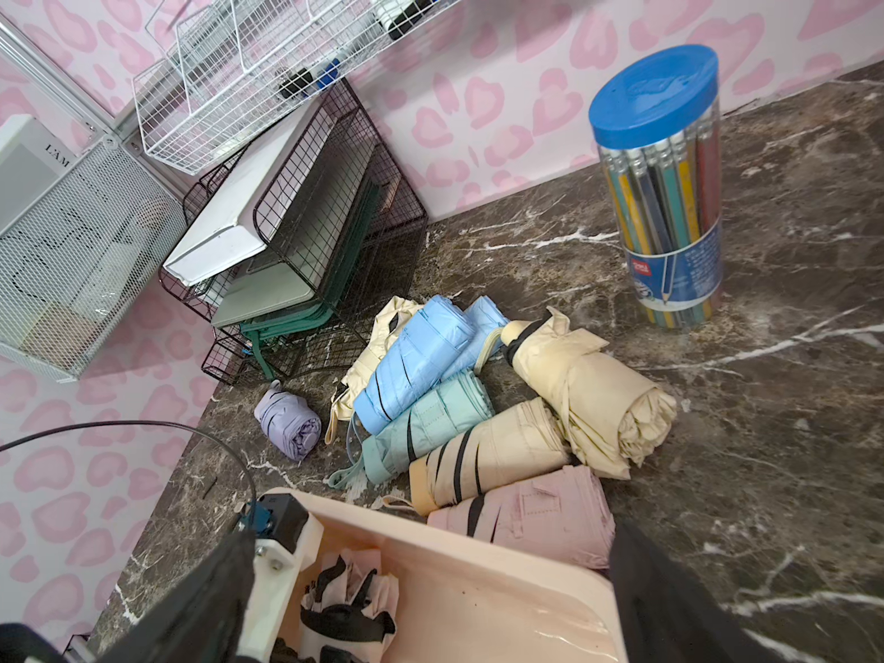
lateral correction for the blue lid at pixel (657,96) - Right.
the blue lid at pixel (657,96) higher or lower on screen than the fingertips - Higher.
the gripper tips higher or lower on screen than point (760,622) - Higher.
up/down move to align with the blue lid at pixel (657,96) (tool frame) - Up: 0.108 m.
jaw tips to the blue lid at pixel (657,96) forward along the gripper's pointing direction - 0.198 m.
